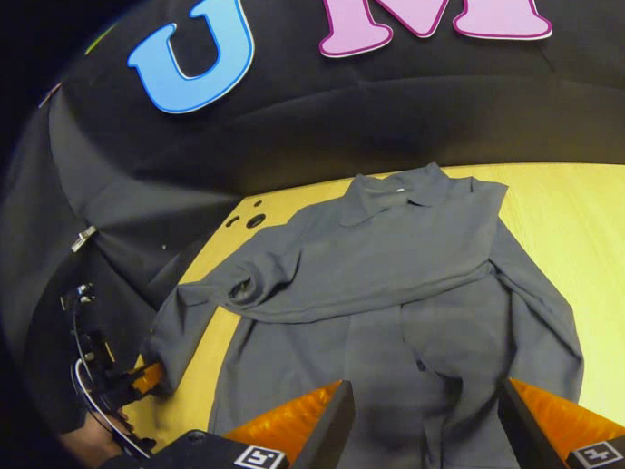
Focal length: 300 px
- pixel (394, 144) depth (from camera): 55 centimetres
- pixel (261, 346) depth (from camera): 39 centimetres
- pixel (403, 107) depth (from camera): 46 centimetres
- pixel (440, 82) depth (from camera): 39 centimetres
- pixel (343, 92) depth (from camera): 47 centimetres
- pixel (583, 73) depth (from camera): 26 centimetres
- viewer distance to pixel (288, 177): 72 centimetres
